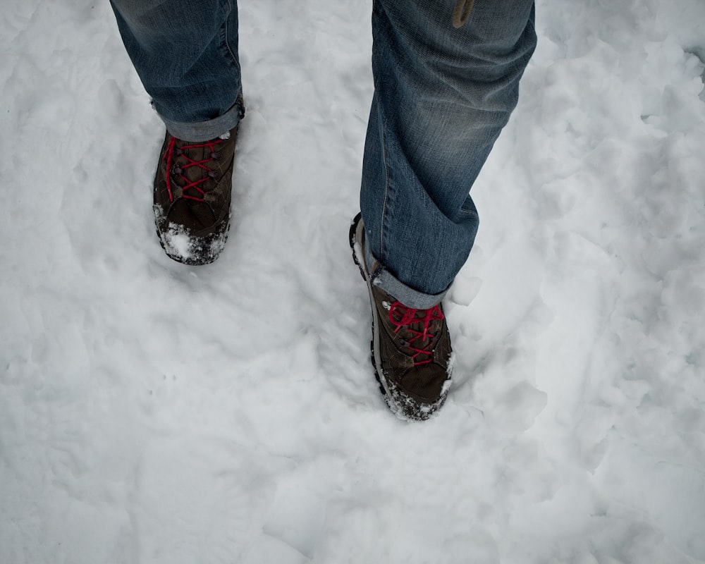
Point (524, 132) sits 37.6 inches from the camera.
From the rolled jean cuff at (208, 125) to the boot sole at (375, 359) it is 14.8 inches.
The estimated depth of the boot sole at (375, 359) from the camera is 33.1 inches.
